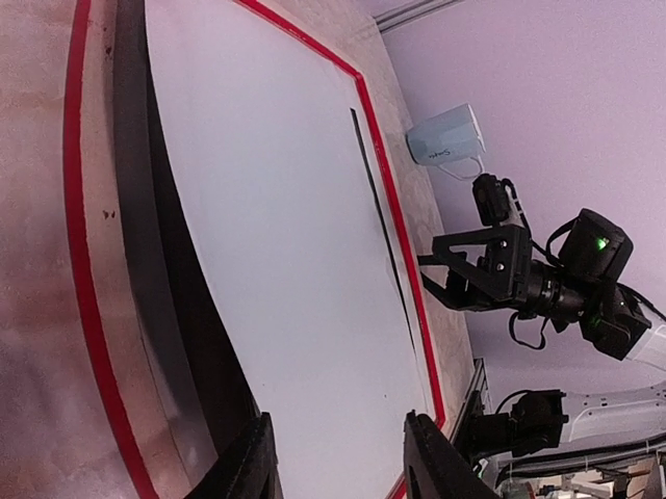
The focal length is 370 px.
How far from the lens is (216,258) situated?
0.582 ft

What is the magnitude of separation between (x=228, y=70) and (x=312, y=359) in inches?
7.70

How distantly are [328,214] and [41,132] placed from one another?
0.208 meters

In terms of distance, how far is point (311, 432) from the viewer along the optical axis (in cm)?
20.6

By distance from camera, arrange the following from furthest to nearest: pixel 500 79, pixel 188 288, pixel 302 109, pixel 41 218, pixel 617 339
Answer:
pixel 500 79 → pixel 617 339 → pixel 302 109 → pixel 188 288 → pixel 41 218

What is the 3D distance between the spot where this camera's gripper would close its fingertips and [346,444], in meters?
0.161

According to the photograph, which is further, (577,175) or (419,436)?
(577,175)

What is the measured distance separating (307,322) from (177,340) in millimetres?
97

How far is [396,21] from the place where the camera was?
673 millimetres

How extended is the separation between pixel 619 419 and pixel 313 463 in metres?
0.466

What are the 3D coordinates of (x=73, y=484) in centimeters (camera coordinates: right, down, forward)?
(-9.4, 8.5, 9.0)

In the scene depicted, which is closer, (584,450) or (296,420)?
(296,420)

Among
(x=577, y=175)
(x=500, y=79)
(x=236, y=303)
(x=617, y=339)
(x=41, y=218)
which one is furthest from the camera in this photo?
(x=500, y=79)

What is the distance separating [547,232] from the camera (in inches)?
23.88

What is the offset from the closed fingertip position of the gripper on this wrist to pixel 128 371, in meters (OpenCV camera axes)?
(-0.081, -0.004, 0.028)

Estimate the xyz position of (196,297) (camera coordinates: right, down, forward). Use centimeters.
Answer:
(-6.4, 2.2, 16.1)

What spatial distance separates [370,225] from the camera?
0.344m

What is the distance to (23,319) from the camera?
0.308ft

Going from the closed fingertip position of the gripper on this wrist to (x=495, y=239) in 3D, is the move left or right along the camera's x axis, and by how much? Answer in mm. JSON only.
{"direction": "right", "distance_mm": 142}

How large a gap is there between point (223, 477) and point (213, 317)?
111mm

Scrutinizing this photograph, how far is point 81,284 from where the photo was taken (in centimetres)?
11.6

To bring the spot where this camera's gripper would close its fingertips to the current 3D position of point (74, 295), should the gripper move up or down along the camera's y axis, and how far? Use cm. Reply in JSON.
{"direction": "up", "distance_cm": 3.4}

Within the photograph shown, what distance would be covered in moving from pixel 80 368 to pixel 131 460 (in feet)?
0.134

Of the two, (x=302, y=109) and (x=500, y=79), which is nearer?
(x=302, y=109)

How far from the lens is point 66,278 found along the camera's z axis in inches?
4.42

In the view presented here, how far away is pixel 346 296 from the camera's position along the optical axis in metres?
0.277

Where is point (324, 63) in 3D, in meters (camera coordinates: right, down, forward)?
(-0.010, -0.190, 0.342)
